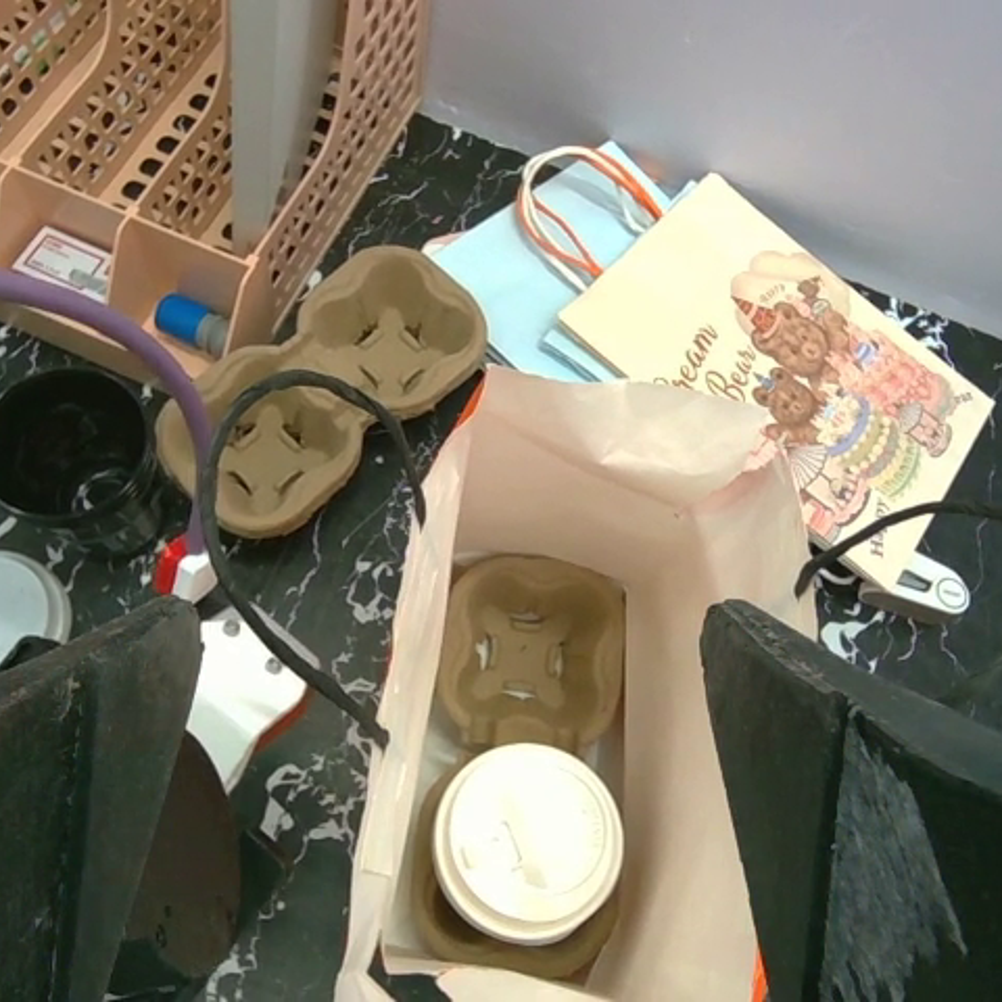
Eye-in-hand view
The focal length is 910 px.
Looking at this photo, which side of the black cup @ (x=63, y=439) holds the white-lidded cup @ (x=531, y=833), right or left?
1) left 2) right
2) right
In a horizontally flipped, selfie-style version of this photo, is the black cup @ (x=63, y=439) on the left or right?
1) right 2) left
1) right
